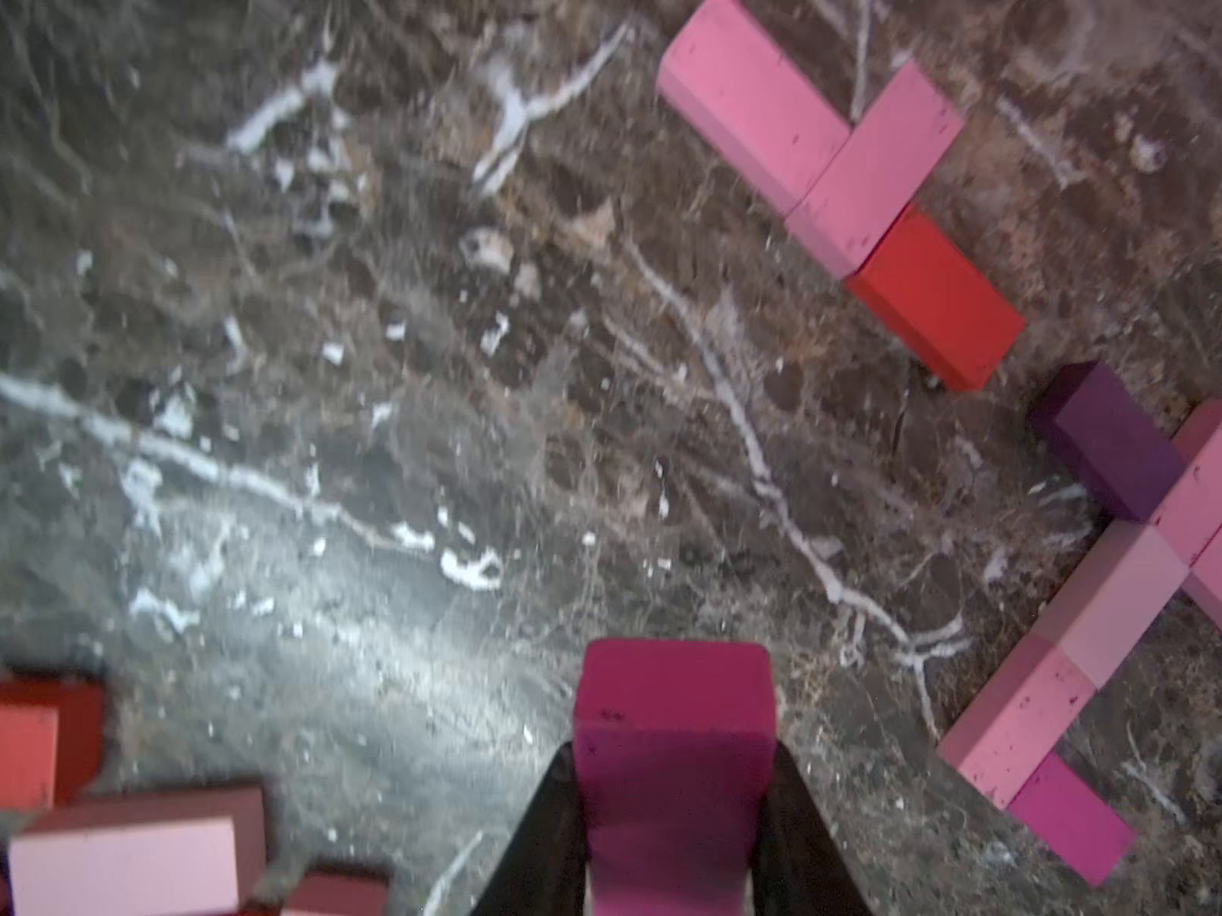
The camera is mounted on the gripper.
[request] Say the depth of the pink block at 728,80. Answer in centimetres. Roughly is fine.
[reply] 17 cm
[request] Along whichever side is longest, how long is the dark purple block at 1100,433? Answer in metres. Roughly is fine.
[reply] 0.06 m
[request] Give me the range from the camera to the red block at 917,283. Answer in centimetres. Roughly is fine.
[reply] 18 cm
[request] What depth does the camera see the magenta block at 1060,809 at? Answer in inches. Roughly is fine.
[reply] 8 in
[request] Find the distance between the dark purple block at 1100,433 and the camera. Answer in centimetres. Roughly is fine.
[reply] 20 cm
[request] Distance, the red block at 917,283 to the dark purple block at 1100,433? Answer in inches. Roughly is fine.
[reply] 4 in
